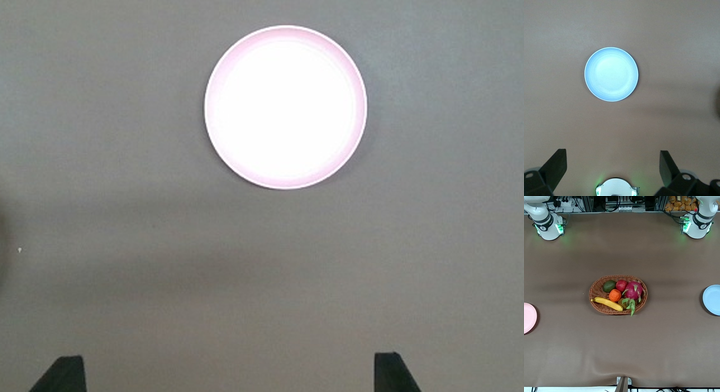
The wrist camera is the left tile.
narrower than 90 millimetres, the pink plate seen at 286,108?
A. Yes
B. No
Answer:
B. No
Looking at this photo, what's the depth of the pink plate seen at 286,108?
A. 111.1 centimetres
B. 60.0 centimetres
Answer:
B. 60.0 centimetres
